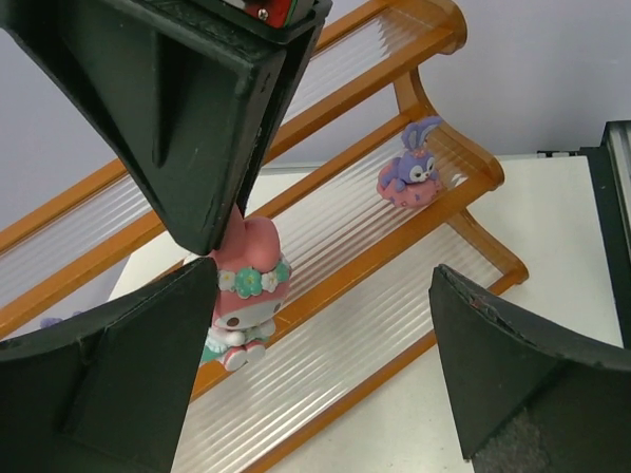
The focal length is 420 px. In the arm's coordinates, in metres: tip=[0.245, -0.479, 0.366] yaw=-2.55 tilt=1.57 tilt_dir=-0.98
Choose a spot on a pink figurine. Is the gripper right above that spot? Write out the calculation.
Pink figurine: at (254, 271)
Where the gripper would land: (431, 455)
Error right in the image ≈ -0.027 m
Error up in the image ≈ 0.005 m
Image right, in the arm's axes = (cos(yaw), sin(yaw)) = (cos(-2.55), sin(-2.55)) = (-0.830, -0.558)
Image up, in the arm's axes = (-sin(yaw), cos(yaw)) = (0.558, -0.830)
Move = error right * image right + error up * image up = -0.027 * (-0.830, -0.558) + 0.005 * (0.558, -0.830) = (0.025, 0.011) m
Target = tip + move = (0.245, -0.479) + (0.025, 0.011) = (0.270, -0.468) m
Length of the move = sqrt(0.025^2 + 0.011^2) = 0.027 m
Lined up (within 0.02 m)? 0.027 >= 0.02, so no
